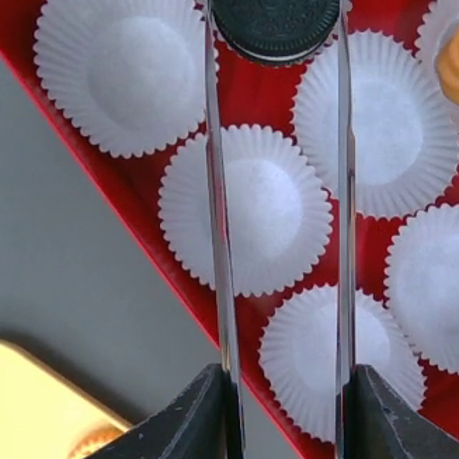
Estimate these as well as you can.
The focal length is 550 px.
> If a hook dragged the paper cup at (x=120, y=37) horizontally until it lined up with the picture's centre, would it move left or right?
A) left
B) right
B
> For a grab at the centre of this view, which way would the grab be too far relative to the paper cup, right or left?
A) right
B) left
A
